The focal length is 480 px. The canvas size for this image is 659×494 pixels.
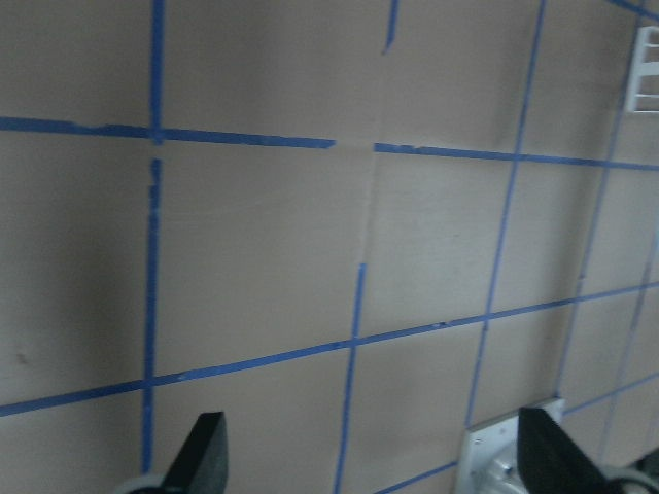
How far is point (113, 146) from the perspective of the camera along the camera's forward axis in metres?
0.396

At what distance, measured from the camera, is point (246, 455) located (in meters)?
0.545

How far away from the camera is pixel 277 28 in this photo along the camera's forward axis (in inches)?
17.63

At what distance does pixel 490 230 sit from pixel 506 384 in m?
0.278

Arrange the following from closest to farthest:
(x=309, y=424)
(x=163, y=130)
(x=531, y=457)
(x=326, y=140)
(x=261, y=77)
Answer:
(x=531, y=457) < (x=163, y=130) < (x=261, y=77) < (x=326, y=140) < (x=309, y=424)

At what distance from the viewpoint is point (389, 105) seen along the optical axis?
538mm

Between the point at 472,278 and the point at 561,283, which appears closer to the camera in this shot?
the point at 472,278

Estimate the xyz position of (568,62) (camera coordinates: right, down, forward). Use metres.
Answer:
(0.331, -0.263, 0.688)

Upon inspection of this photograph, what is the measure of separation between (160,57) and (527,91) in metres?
0.483

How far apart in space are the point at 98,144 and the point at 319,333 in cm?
30.6

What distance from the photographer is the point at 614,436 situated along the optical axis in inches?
43.01

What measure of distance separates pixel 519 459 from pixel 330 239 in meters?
0.410

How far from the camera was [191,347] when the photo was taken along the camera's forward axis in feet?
1.558

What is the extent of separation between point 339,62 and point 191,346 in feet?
1.058

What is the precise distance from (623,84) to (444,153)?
0.396m

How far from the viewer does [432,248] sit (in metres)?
0.634

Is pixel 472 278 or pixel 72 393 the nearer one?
pixel 72 393

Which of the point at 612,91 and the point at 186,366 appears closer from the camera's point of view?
the point at 186,366

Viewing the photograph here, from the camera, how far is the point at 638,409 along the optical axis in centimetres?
112.5

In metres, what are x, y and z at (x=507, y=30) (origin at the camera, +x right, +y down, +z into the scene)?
(0.213, -0.273, 0.607)

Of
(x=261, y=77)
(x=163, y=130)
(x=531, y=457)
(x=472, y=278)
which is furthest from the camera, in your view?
(x=472, y=278)

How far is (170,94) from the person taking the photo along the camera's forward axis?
0.411m

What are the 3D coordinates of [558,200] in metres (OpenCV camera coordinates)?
(0.345, -0.071, 0.752)
